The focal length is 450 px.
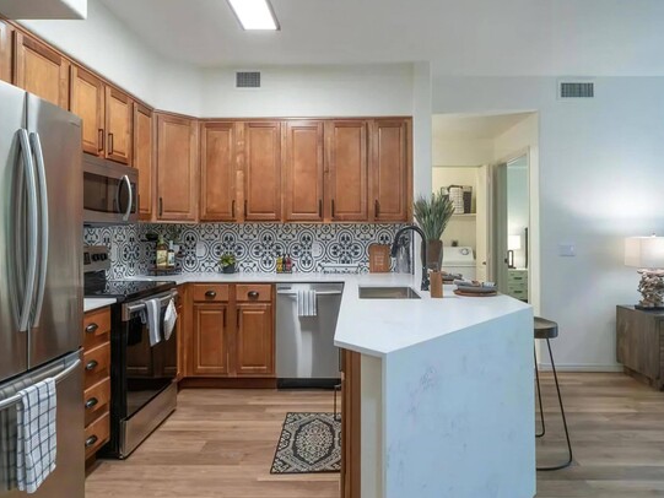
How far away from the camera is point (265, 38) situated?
137 inches

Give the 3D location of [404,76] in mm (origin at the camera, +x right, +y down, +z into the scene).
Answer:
(649, -1548, 4022)

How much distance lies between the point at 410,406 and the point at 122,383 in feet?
6.16

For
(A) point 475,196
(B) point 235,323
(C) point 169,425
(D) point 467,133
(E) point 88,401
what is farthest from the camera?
(A) point 475,196

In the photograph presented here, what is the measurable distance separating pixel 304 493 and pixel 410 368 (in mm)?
1246

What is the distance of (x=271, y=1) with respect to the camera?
2.90m

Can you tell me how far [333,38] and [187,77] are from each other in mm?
1405

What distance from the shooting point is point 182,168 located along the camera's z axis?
12.9 feet

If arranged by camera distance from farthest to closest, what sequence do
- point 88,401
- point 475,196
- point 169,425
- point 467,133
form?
point 475,196 > point 467,133 > point 169,425 > point 88,401

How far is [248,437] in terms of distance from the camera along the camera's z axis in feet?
9.29

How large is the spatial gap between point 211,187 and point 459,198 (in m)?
4.12

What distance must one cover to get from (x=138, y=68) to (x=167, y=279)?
5.49ft

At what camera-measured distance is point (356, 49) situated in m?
3.69

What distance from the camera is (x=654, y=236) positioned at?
4.13 metres

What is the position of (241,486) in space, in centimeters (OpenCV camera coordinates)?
(-46, 120, 226)

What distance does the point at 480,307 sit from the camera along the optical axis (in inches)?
77.5

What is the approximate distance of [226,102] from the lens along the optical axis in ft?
13.4

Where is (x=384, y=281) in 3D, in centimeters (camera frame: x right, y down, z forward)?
(40, 25, 342)

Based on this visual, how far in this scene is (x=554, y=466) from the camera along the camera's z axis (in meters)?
2.46

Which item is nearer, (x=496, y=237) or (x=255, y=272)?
(x=255, y=272)

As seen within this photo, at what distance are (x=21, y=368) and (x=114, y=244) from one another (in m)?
2.17

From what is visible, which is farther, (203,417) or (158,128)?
(158,128)

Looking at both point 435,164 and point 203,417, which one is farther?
point 435,164
